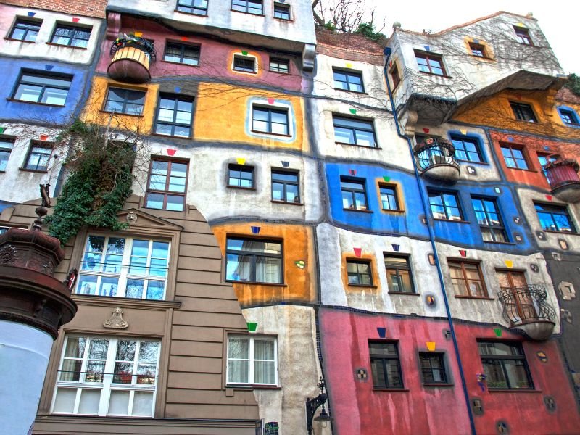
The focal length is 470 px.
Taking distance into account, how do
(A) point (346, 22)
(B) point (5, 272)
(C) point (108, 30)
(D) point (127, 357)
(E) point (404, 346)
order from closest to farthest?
(B) point (5, 272) → (D) point (127, 357) → (E) point (404, 346) → (C) point (108, 30) → (A) point (346, 22)

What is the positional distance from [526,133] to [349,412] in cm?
1534

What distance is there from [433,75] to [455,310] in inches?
392

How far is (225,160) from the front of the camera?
15469 millimetres

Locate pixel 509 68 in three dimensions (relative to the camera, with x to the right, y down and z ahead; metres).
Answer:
(9.82, -6.67, 20.86)

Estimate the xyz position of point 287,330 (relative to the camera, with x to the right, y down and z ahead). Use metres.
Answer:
(-0.07, 3.11, 12.77)

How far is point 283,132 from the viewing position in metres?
17.2

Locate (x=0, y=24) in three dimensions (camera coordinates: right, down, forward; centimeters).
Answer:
(-1050, -700, 1689)

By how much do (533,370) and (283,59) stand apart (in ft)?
48.3

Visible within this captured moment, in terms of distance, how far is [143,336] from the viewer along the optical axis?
1165cm

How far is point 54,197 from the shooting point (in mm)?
13203

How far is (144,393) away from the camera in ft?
36.4

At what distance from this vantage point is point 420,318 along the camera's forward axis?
14141 mm

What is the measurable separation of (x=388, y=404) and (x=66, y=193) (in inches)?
413

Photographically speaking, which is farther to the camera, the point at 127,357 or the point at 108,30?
the point at 108,30

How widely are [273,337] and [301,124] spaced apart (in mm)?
8303

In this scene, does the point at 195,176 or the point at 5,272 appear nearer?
the point at 5,272

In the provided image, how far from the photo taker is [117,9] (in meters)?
17.7

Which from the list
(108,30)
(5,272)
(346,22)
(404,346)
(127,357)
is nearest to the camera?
(5,272)

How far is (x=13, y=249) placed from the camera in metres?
6.18

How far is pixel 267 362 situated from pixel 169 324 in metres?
2.75

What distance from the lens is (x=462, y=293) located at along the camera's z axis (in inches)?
604

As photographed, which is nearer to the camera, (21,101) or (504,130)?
(21,101)
